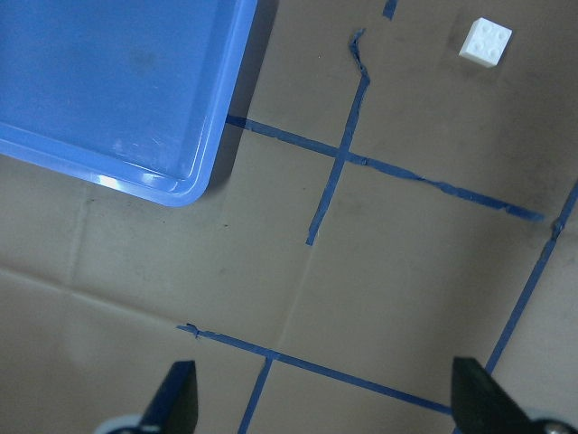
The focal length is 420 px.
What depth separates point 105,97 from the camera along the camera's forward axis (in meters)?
0.431

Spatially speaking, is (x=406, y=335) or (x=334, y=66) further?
(x=406, y=335)

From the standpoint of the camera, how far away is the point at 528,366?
469mm

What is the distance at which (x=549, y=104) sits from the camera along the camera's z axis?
0.407 metres

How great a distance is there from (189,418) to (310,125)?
13.15 inches

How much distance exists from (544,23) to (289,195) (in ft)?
0.957

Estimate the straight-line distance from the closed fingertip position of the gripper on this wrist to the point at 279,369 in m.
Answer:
0.349

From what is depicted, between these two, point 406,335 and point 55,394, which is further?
point 55,394

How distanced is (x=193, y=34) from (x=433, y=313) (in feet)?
1.258

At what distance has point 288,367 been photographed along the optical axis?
0.486m

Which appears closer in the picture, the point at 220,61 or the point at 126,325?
the point at 220,61

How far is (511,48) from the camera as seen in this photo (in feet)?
1.307

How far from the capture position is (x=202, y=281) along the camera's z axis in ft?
1.540

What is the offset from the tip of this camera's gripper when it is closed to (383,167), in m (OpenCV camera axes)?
(0.083, -0.108, 0.270)

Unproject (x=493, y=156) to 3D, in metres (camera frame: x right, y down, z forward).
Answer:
(0.203, -0.060, 0.421)

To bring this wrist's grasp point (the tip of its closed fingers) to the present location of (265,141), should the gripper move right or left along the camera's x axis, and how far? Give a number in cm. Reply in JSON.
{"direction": "left", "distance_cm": 3.8}

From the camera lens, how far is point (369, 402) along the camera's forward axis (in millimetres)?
490

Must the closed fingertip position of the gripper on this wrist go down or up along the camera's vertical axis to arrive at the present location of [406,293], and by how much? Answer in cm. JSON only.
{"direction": "down", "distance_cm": 2.6}

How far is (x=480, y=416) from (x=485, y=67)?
37.0cm

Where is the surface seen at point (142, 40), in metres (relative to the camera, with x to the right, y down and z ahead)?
(-0.148, -0.175, 0.416)

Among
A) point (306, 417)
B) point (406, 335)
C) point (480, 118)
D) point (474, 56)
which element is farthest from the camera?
point (306, 417)

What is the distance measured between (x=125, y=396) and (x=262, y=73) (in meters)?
0.409

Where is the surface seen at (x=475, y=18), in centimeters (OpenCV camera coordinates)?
(17.4, -18.7, 39.4)

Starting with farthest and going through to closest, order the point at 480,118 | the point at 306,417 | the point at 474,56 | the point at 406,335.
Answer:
1. the point at 306,417
2. the point at 406,335
3. the point at 480,118
4. the point at 474,56

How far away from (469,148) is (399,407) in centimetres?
30.3

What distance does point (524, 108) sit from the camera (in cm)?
40.9

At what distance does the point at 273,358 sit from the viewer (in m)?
0.485
